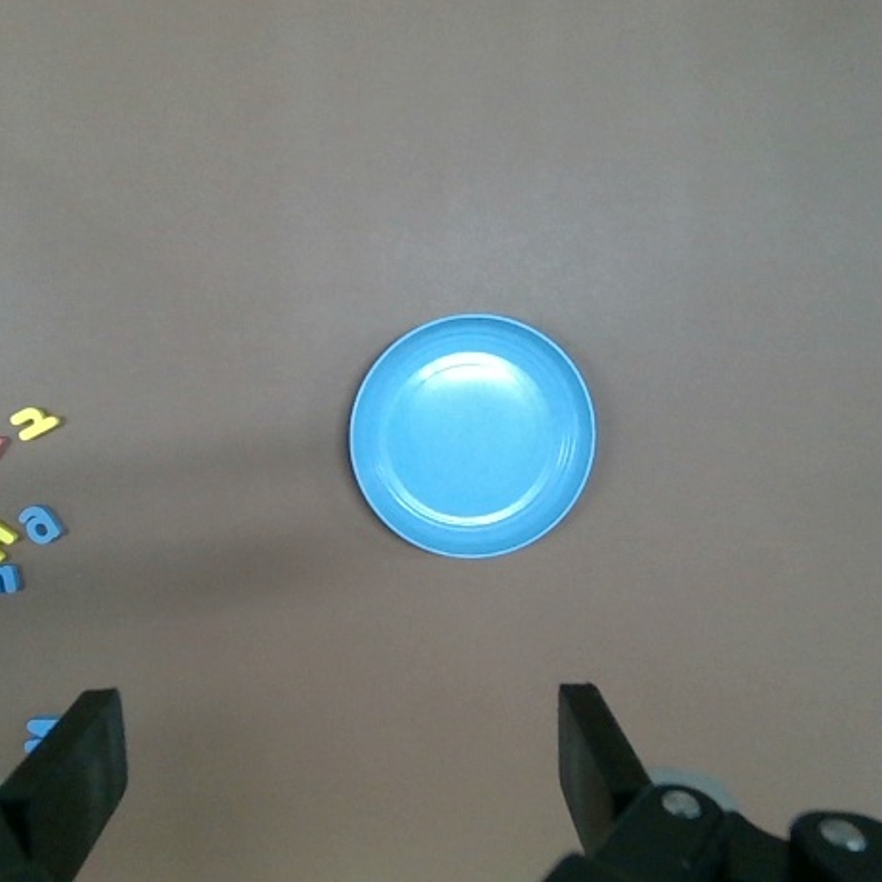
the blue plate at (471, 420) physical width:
19.6 cm
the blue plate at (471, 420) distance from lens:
60.9 cm
